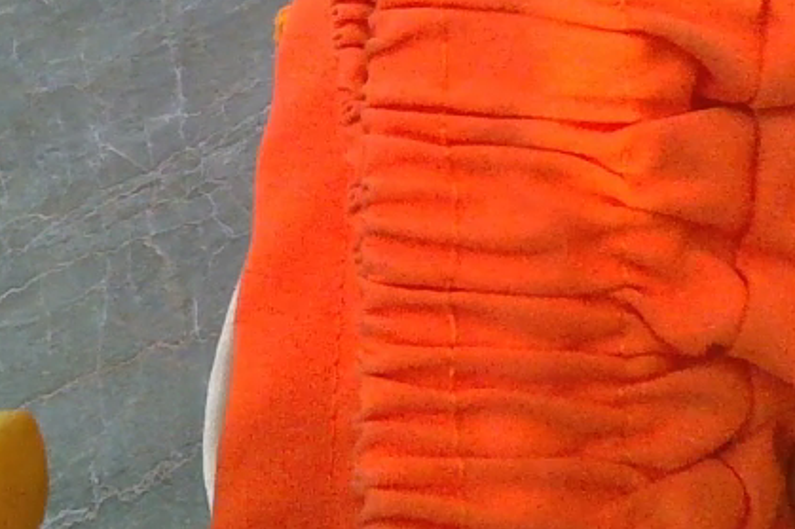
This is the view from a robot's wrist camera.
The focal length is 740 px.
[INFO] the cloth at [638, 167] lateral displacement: right: 0.021 meters
